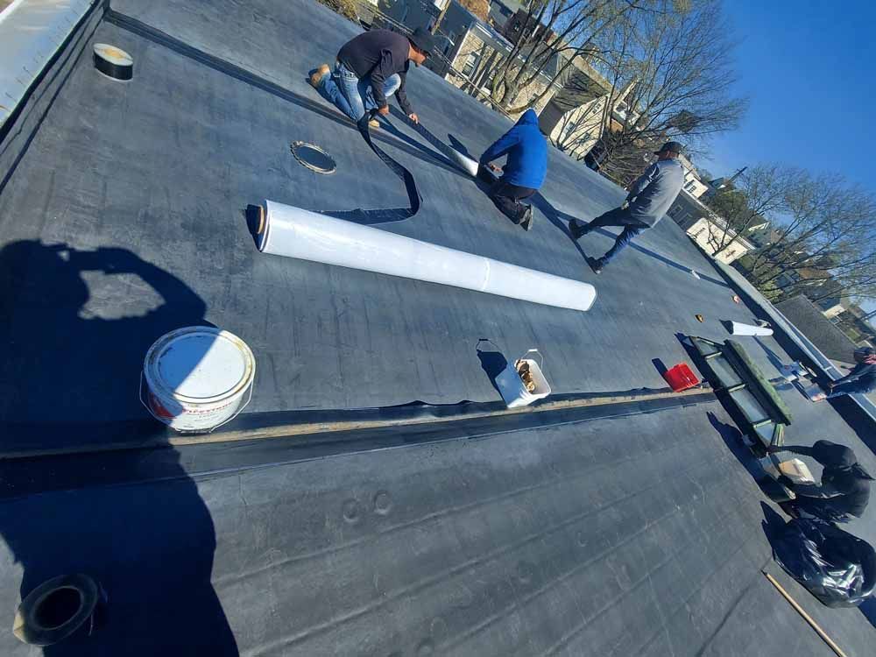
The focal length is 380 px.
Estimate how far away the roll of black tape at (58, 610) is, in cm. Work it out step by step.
Edges: (12, 625), (104, 597)
Real size: about 30.6 cm
Size in the image = sqrt((104 - 12)^2 + (625 - 597)^2) = 96 px
Distance from the camera = focal length * real size / size in the image = 380 * 30.6 / 96 = 121.1 cm
